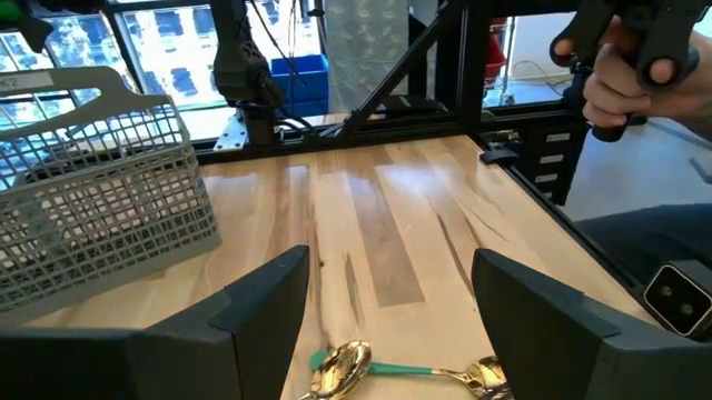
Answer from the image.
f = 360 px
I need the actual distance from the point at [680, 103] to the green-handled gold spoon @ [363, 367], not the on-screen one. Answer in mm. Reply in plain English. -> The estimated distance from the green-handled gold spoon @ [363, 367] to the point at [680, 103] is 339 millimeters.
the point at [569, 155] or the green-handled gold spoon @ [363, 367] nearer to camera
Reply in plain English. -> Weighing the point at [569, 155] against the green-handled gold spoon @ [363, 367] for camera distance, the nearer is the green-handled gold spoon @ [363, 367].
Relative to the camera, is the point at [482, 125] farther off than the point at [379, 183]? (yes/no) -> Yes.
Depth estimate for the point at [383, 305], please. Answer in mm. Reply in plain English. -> From where the picture was taken, the point at [383, 305] is about 336 millimeters away.
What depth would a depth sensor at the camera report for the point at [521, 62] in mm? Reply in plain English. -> The picture puts the point at [521, 62] at a depth of 2937 millimeters.
